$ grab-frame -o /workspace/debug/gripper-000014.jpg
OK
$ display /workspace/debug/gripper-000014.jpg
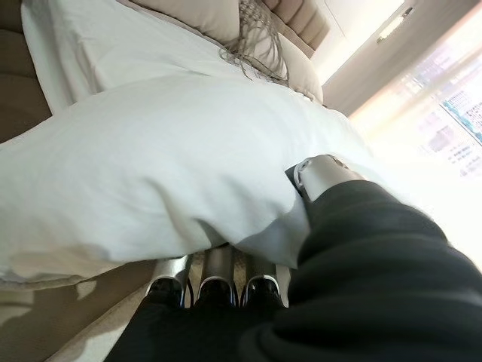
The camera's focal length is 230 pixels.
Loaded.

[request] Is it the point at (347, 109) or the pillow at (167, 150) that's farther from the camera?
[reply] The point at (347, 109).
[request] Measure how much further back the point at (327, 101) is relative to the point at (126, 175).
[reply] 310.0 cm.
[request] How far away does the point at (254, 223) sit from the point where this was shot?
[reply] 9.9 cm.
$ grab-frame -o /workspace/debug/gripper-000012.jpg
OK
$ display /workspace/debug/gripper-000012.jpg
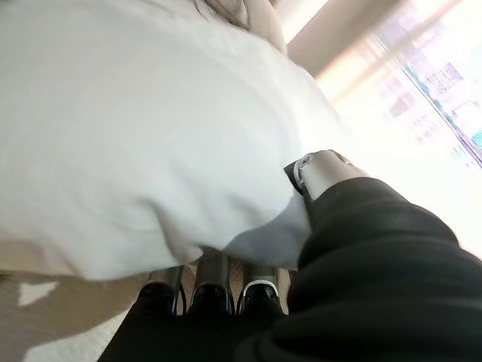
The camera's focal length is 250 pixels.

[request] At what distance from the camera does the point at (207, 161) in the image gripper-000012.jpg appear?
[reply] 9.7 cm.
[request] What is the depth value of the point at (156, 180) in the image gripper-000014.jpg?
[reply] 8.8 cm.
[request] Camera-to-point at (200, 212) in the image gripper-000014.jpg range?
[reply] 9.4 cm.
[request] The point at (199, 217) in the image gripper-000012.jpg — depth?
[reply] 9.9 cm.
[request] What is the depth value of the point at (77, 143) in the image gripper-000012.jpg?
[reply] 8.9 cm.
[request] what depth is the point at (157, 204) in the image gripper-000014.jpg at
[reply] 9.1 cm.
